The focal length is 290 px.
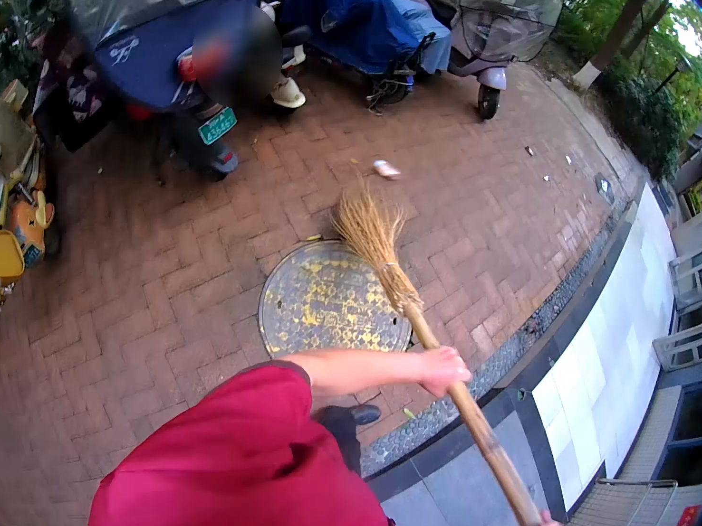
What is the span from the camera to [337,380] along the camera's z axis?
35.9 centimetres

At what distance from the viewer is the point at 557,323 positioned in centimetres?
156.8

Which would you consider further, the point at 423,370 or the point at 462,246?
the point at 462,246

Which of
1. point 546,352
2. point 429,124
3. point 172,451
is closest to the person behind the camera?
point 172,451

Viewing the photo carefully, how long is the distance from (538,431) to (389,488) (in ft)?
2.995

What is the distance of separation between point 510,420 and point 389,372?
4.284 feet

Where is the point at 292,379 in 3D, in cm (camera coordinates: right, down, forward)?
(-6.1, 12.4, 28.8)

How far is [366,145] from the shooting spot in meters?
1.652

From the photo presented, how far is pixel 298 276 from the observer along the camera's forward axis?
1.313 meters

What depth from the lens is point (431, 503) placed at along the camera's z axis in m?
1.020

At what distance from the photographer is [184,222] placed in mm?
1261

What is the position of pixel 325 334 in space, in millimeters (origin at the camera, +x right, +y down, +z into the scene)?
(-109, 318, 1263)

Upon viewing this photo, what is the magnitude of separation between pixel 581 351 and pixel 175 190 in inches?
104.32

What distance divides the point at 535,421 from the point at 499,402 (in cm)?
31.5

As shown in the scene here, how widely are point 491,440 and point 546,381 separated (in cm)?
138.0

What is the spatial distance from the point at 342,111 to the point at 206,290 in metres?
1.410

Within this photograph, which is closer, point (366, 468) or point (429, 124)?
point (366, 468)

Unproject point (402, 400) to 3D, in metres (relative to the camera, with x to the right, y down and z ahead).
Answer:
(0.243, 0.634, 1.230)

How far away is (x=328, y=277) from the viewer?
1.350 meters

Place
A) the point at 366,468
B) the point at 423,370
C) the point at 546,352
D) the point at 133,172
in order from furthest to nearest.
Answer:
the point at 546,352, the point at 133,172, the point at 366,468, the point at 423,370

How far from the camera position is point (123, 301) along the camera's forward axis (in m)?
1.044

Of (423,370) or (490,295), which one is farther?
(490,295)

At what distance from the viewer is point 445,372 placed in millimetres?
446
